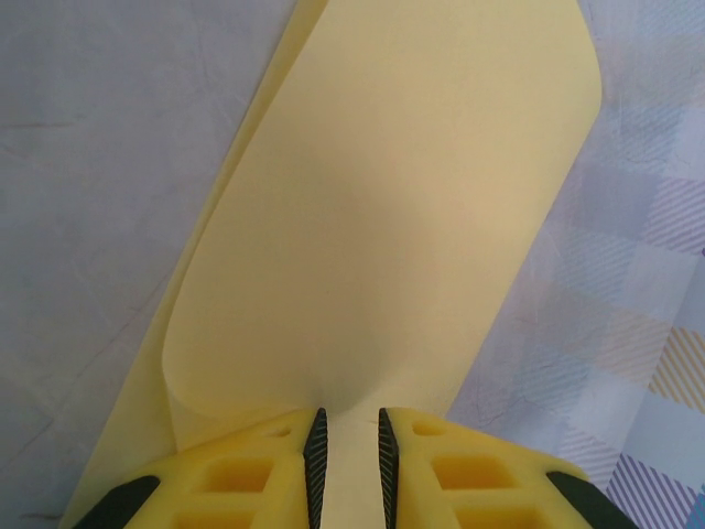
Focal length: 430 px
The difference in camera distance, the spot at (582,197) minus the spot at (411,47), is 8.5 cm.
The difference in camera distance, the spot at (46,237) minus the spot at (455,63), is -3.9 cm.
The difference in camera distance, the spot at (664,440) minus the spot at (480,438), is 43.2 cm.
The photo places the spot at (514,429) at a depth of 19.3 cm.
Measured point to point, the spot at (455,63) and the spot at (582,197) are 10.2 cm apart.
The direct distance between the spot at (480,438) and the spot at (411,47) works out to 7.0 cm.
